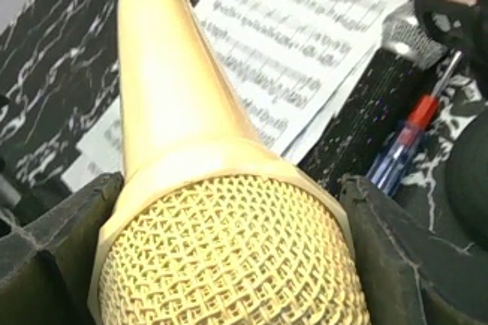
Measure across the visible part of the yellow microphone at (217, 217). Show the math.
Real size ≈ 4.2 cm
Edge pixels: (97, 245), (326, 193)
Size in the image = √((326 - 97)² + (245 - 193)²) = 235 px
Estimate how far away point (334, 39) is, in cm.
56.0
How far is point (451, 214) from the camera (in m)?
0.43
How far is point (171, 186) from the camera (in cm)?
11.1
